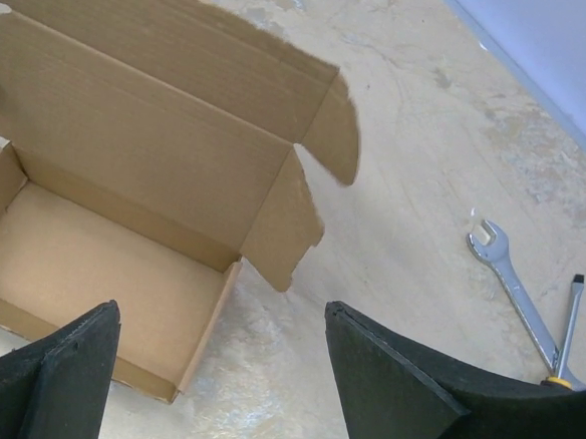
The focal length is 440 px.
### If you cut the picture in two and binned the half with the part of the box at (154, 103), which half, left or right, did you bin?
Left

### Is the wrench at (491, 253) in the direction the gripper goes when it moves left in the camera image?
No

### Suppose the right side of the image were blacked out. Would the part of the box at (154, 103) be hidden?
No

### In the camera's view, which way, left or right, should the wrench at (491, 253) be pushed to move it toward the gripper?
Left

